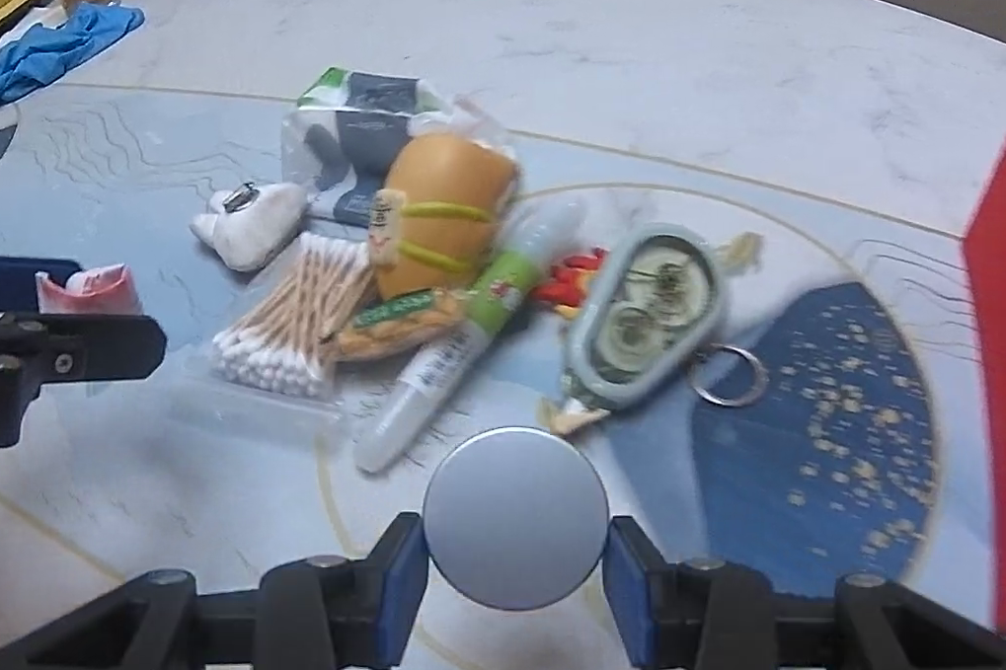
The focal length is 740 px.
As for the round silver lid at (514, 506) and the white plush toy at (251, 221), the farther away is the white plush toy.
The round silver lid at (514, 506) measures 3cm across.
